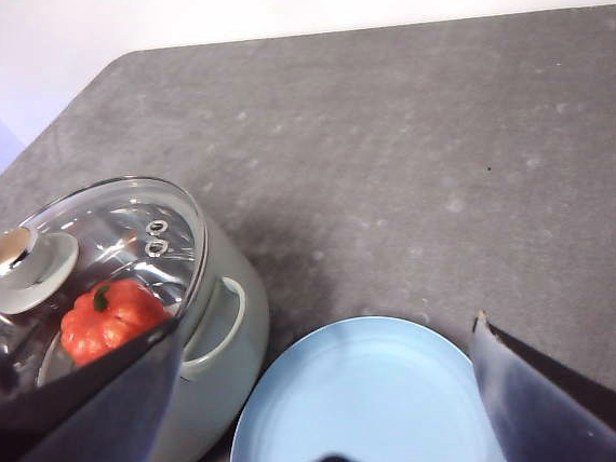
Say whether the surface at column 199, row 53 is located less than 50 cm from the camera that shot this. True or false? false
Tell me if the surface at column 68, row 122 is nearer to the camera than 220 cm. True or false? true
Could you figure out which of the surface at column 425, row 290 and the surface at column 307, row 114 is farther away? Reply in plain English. The surface at column 307, row 114, I'd say.
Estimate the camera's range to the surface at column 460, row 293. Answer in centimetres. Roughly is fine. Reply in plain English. Roughly 42 cm.
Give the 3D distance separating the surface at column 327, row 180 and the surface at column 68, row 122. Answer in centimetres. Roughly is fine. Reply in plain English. My estimate is 59 cm.
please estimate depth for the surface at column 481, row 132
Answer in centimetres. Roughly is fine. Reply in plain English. Around 53 cm.
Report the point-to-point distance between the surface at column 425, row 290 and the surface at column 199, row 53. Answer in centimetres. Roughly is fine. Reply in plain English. 68 cm
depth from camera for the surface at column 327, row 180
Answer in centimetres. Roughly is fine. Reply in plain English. Around 57 cm.
